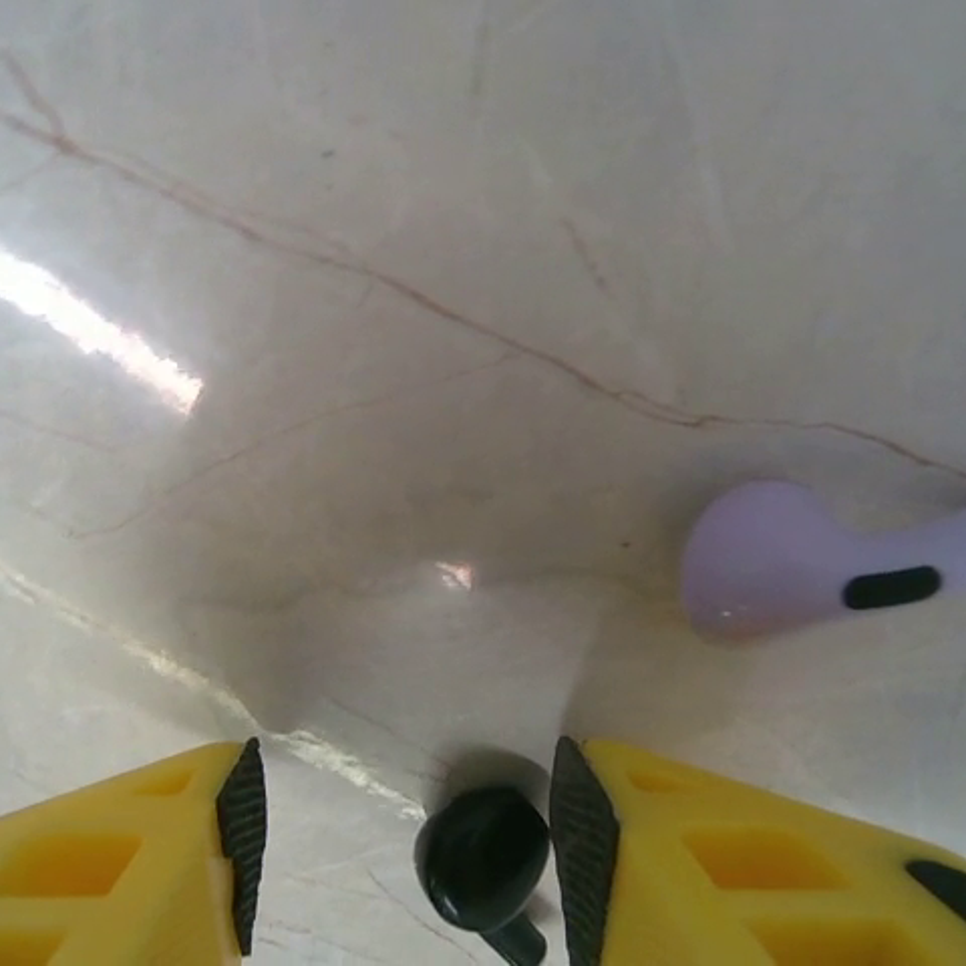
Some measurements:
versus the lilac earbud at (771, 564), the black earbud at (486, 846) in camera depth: farther
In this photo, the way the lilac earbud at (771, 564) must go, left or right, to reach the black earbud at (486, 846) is left.
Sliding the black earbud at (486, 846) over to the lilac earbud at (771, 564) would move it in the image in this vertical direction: up.
